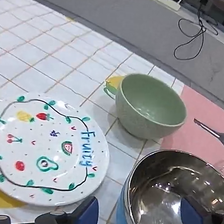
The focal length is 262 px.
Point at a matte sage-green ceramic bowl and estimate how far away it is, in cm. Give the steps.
Position in the image: (151, 106)
Edges: (115, 94), (183, 123)
Span in pixels = √((183 - 115)² + (123 - 94)²) = 74 px
Real span ≈ 9.4 cm
Distance = focal length × real span / span in pixels = 262 × 9.4 / 74 = 33.3 cm
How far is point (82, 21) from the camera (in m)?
1.387
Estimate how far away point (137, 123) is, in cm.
30.6
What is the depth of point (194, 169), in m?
0.256
